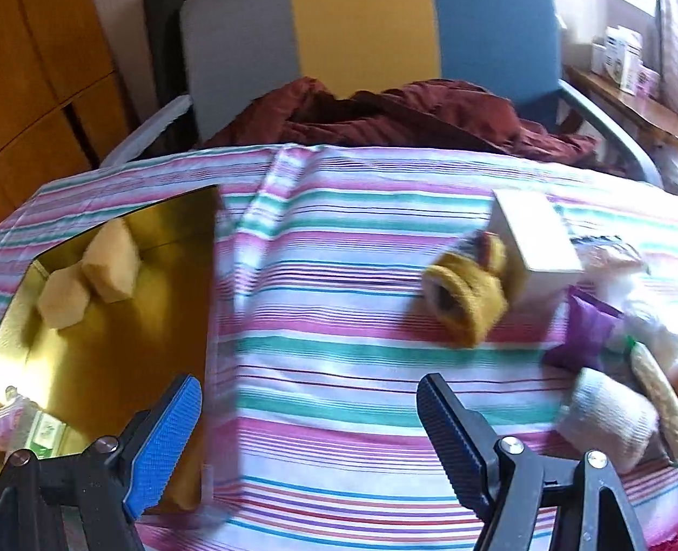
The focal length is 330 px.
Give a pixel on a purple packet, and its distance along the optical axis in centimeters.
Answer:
(585,333), 18.5 centimeters

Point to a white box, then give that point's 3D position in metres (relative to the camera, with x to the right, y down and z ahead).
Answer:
[537, 243], at (0.150, -0.025, 0.217)

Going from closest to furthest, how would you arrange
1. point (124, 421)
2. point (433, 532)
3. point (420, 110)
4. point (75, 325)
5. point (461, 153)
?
point (433, 532) < point (124, 421) < point (75, 325) < point (461, 153) < point (420, 110)

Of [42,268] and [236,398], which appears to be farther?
[42,268]

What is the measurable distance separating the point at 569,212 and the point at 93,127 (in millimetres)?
1454

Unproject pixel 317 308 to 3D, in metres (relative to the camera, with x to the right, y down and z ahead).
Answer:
(-0.016, 0.025, 0.253)

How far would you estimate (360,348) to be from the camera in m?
0.23

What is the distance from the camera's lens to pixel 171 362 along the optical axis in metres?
0.23

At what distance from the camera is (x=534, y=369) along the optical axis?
20.3 centimetres

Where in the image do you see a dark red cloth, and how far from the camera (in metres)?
(397, 118), 0.482 metres

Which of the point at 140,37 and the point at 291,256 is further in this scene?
the point at 140,37

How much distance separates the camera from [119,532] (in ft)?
0.12

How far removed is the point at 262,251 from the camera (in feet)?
1.03

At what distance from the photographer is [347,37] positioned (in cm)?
72.1

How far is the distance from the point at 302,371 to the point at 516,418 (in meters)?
0.15

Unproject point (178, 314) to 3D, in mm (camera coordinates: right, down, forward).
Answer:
(-139, 34, 262)

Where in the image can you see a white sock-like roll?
(608,420)

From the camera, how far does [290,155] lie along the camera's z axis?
0.43m

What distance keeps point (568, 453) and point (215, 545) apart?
229 millimetres

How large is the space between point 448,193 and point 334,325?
20.2 cm

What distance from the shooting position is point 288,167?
0.41 m
